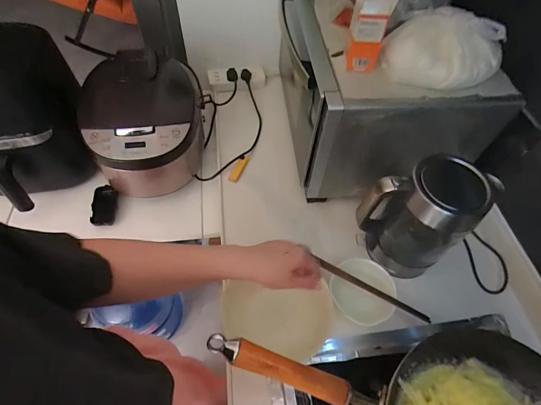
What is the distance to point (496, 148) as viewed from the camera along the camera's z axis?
2.043 feet

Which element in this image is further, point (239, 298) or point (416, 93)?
point (239, 298)

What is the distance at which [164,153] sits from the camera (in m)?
0.648

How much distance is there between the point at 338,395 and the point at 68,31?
2.480m

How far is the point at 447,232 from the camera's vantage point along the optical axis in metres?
0.523

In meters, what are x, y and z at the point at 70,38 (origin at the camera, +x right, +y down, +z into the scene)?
(-1.270, -1.041, 2.028)

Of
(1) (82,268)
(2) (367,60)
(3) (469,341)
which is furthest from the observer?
(2) (367,60)

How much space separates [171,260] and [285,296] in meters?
0.307

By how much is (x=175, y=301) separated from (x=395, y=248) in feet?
2.896

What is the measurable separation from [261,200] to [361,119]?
0.343m

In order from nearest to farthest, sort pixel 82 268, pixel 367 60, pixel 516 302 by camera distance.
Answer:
pixel 82 268 < pixel 367 60 < pixel 516 302

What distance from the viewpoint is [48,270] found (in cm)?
30.7

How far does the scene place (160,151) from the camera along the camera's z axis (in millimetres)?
645

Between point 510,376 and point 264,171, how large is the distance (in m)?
0.605

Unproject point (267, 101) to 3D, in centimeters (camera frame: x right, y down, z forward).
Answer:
(-1.0, -31.6, 99.6)

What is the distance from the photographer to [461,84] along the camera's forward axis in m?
0.510

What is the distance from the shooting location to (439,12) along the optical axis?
0.514m

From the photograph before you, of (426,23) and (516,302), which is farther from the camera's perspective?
(516,302)

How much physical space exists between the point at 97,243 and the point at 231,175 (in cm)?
41.6

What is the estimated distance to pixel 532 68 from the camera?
75.1 cm

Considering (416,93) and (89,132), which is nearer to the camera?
(416,93)

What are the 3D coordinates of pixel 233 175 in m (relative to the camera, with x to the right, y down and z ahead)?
(-0.090, -0.065, 0.785)

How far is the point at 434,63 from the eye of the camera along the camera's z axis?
1.671 feet
